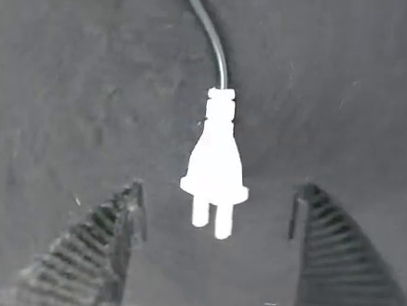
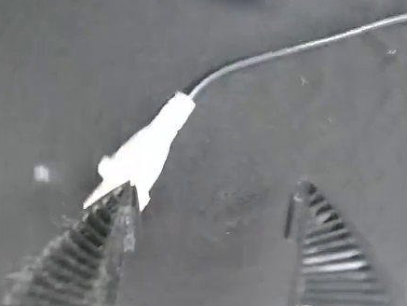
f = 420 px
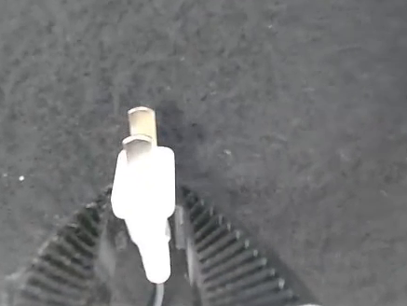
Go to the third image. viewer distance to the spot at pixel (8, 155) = 11.3cm
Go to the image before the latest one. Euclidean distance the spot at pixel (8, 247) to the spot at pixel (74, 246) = 7.1cm
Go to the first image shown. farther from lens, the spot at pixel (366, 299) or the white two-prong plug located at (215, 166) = The white two-prong plug located at (215, 166)
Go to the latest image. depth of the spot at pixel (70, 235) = 10.1cm
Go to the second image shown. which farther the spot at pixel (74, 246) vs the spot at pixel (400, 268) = The spot at pixel (400, 268)
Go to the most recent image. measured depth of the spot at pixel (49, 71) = 10.5cm
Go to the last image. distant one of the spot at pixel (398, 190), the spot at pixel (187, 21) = The spot at pixel (398, 190)
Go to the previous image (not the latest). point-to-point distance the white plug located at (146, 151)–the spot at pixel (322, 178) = 8.9cm
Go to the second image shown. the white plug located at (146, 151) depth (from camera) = 15.3cm
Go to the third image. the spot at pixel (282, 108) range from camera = 11.8cm
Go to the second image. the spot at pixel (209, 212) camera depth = 18.2cm
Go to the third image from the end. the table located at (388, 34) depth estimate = 13.9cm
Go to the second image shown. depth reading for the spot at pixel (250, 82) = 16.2cm
